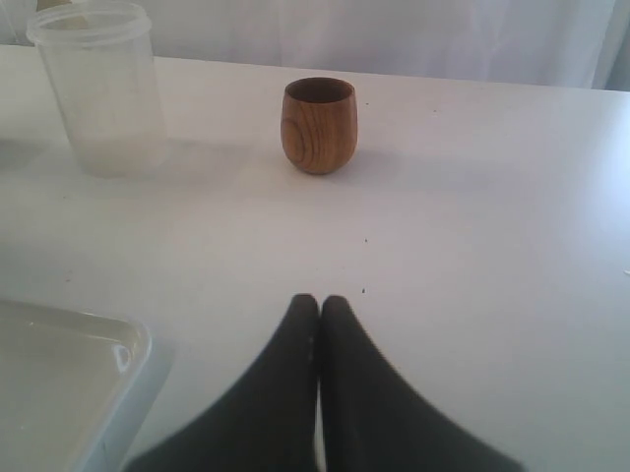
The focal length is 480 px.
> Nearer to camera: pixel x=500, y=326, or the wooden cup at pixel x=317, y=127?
pixel x=500, y=326
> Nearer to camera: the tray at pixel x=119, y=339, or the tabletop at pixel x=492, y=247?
tray
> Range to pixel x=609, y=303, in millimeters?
363
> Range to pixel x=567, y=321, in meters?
0.350
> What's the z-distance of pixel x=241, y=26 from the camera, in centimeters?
80.3
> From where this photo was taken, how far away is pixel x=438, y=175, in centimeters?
50.9
